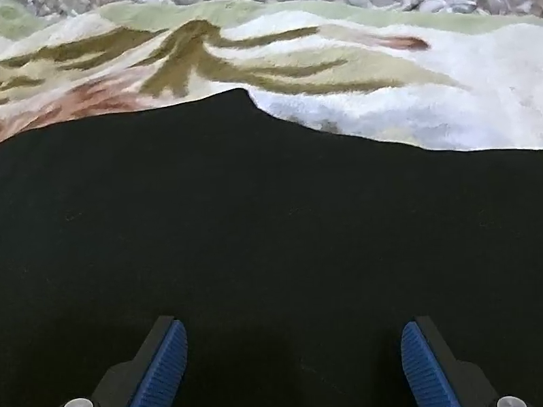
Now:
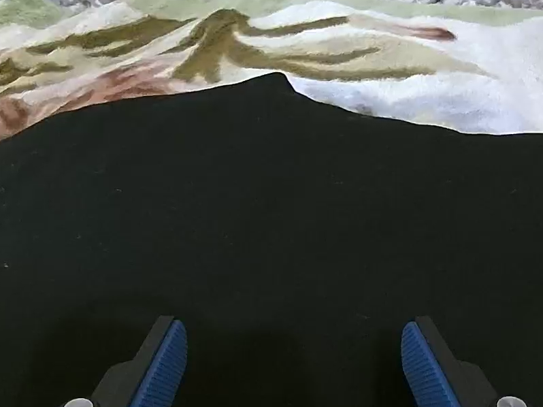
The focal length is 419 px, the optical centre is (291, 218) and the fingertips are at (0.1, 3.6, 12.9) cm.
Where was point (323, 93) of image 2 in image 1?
[288, 108]
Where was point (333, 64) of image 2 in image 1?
[300, 77]
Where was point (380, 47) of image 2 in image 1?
[347, 58]
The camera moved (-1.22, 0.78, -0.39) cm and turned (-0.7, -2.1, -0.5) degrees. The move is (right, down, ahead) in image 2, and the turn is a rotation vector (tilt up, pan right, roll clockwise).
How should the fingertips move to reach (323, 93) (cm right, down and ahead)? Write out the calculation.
Match in image 1: (288, 108)
Lens distortion: small
Corrected for the turn = (288, 108) rotated by (0.7, 2.1, 0.5) degrees = (304, 103)
Disparity in x = 304 − 323 = -19 px
Pixels from centre = 304 − 291 = 13 px
Depth = (focal length × move right − pixels from centre × move ahead) ÷ disparity = (419 × (-1.22) − 13 × (-0.39)) ÷ (-19) = (-511.18 − (-5.07)) ÷ (-19) = -506.11 ÷ (-19) = 26.6 cm
Right of the camera ≈ 2.1 cm
Down from the camera ≈ -8.2 cm
Offset = (right, down, depth) − fingertips = (2.1, -8.2, 26.6) − (0.1, 3.6, 12.9) = (2.0, -11.8, 13.7) cm
Between the fingers? no
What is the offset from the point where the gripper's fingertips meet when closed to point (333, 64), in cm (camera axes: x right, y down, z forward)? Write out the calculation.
Match in image 1: (300, 77)
Lens distortion: too large to triangulate
Depth by eye ≈ 29.2 cm
Right of the camera ≈ 3.1 cm
Down from the camera ≈ -11.3 cm
Offset = (right, down, depth) − fingertips = (3.1, -11.3, 29.2) − (0.1, 3.6, 12.9) = (3.0, -14.9, 16.3) cm
Between the fingers? no
